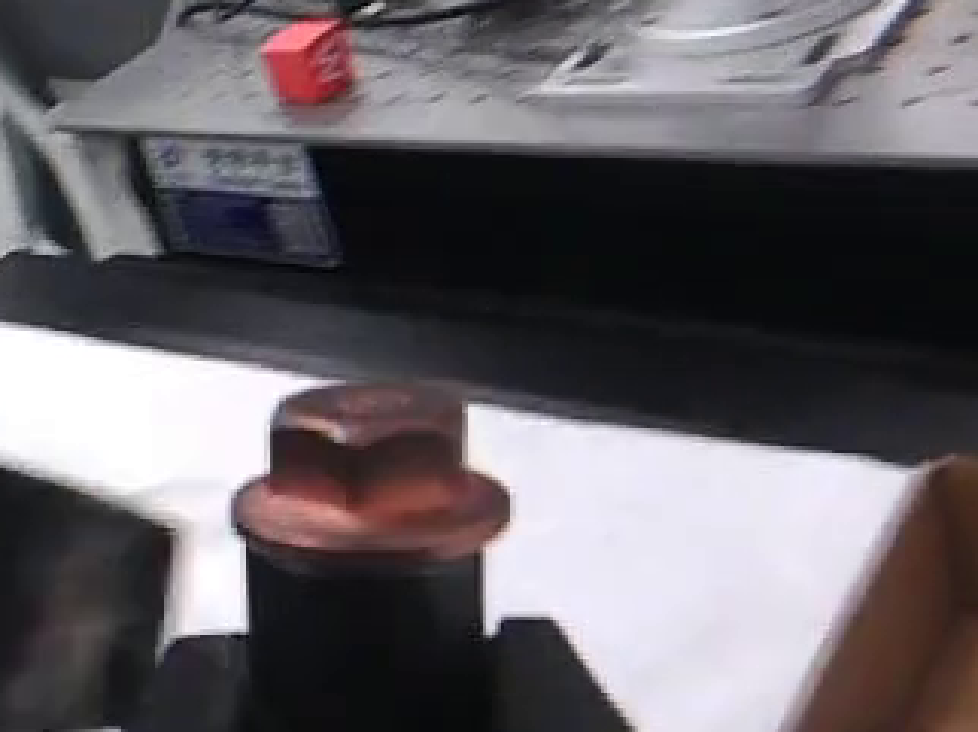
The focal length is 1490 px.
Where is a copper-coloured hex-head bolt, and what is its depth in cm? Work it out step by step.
Pixel: (369, 484)
Endpoints: (270, 468), (492, 480)
Apparent size = sqrt((492 - 270)^2 + (480 - 468)^2) = 222 px
True size ≈ 1.7 cm
Distance from the camera = focal length * true size / apparent size = 1490 * 1.7 / 222 = 11.4 cm
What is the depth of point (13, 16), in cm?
136.4
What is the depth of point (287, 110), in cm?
74.9
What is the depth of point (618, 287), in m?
0.642
